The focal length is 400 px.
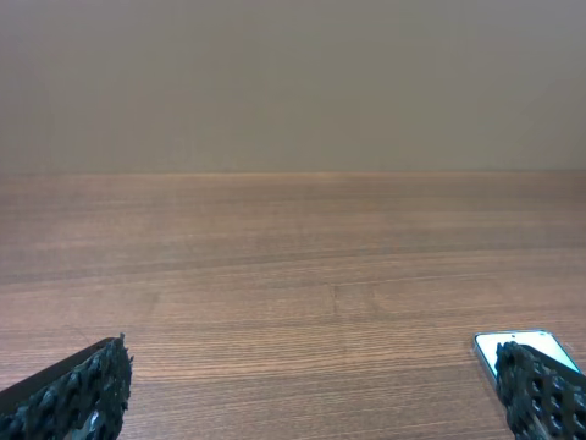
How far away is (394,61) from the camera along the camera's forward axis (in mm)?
555

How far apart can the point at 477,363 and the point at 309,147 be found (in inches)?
15.89

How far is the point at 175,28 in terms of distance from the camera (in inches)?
20.54

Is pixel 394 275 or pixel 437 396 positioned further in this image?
pixel 394 275

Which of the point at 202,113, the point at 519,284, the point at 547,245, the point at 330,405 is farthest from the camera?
the point at 202,113

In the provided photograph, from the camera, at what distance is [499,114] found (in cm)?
60.4

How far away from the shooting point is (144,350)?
321 millimetres

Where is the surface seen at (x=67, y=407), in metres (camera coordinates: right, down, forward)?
(-0.042, 0.035, 0.077)

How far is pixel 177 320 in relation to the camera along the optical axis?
13.73 inches

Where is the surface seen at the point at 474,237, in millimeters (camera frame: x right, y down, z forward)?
(220, 21, 465)

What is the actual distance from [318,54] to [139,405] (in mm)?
467

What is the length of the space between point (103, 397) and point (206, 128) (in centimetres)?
53.9

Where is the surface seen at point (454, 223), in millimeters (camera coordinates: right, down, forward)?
(208, 4, 494)

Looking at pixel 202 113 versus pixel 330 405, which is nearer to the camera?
pixel 330 405

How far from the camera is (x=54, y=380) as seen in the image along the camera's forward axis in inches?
2.92

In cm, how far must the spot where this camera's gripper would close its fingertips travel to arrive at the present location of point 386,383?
22.3

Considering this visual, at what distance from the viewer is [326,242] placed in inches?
17.98

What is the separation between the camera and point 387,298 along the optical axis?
0.371 metres

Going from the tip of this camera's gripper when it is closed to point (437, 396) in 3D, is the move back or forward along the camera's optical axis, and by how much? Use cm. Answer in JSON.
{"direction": "forward", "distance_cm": 18.3}

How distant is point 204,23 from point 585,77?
0.576m

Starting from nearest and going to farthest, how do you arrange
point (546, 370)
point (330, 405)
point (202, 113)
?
point (546, 370), point (330, 405), point (202, 113)

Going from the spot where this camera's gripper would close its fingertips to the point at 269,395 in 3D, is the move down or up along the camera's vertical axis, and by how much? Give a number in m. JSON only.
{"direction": "down", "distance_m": 0.091}

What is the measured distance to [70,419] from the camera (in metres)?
0.079

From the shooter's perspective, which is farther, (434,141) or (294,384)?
(434,141)

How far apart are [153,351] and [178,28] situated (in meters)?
0.407

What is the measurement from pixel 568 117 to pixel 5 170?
0.879 metres

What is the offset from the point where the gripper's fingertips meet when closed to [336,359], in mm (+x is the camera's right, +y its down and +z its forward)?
(28, 76, 214)
